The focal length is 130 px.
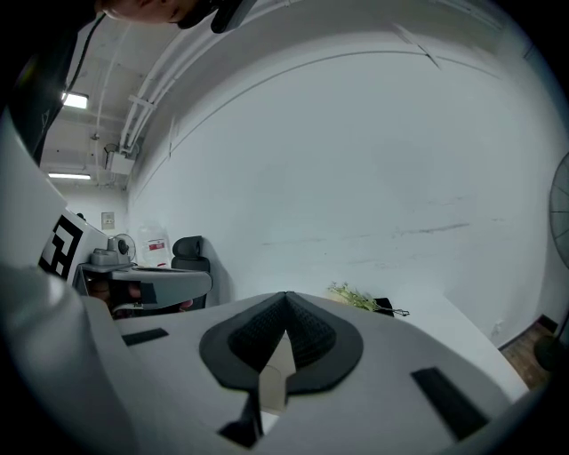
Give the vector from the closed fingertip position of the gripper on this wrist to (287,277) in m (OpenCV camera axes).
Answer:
(0.018, 0.207, 0.546)

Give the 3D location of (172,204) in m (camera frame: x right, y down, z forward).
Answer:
(-1.191, -0.228, 1.151)

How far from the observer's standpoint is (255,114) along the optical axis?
0.705m

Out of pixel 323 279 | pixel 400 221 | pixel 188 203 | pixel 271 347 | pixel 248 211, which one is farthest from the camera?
pixel 188 203

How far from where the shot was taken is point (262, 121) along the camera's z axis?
0.685 m

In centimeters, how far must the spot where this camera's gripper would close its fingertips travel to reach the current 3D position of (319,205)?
52.1

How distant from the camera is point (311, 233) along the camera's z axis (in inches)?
23.57

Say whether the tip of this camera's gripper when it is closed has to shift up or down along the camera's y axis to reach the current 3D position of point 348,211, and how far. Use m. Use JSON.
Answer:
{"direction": "up", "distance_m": 0.115}

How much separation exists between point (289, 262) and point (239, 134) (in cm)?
85.4

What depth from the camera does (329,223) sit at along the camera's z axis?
566 mm

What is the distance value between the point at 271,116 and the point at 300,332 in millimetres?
935

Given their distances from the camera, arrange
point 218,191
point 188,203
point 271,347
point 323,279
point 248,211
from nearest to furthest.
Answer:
1. point 271,347
2. point 323,279
3. point 248,211
4. point 218,191
5. point 188,203

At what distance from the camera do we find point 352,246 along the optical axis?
0.530 metres

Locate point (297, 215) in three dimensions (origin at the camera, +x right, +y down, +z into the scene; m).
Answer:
(0.056, -0.052, 0.623)

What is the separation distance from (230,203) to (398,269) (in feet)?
3.089

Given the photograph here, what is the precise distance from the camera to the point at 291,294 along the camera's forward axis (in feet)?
0.330

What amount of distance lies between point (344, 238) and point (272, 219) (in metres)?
0.355

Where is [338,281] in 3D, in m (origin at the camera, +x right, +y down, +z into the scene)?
(0.236, 0.245, 0.551)

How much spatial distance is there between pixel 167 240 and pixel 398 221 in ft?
6.448

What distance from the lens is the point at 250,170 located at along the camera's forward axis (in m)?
0.724

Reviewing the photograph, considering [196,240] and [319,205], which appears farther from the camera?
[196,240]

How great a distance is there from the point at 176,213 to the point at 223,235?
750mm

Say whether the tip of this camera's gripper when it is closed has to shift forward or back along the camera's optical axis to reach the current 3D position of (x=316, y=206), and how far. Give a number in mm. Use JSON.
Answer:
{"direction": "forward", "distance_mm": 479}

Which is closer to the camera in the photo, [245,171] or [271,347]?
[271,347]

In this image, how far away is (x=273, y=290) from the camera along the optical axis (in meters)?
0.688

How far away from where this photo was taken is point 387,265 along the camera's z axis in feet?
1.548

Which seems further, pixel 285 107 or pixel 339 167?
pixel 285 107
